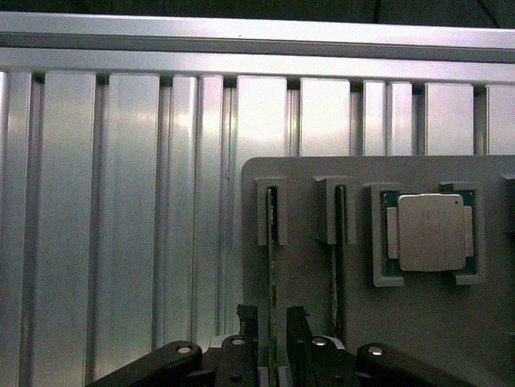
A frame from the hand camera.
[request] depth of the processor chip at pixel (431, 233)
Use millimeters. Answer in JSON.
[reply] {"result_mm": 175}
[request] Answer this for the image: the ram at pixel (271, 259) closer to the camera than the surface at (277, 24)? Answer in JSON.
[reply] {"result": true}
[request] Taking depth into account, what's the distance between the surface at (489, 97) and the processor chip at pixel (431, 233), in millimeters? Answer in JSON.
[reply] {"result_mm": 102}
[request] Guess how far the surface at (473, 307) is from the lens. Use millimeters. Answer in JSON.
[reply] {"result_mm": 188}
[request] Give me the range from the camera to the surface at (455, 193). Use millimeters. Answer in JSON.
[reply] {"result_mm": 181}
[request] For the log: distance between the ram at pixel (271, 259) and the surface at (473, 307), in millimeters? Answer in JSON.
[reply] {"result_mm": 129}
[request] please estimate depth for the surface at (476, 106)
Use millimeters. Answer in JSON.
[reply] {"result_mm": 204}
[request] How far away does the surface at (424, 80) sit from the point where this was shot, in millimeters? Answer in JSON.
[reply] {"result_mm": 201}
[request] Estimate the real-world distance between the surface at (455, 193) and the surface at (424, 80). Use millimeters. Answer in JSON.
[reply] {"result_mm": 75}
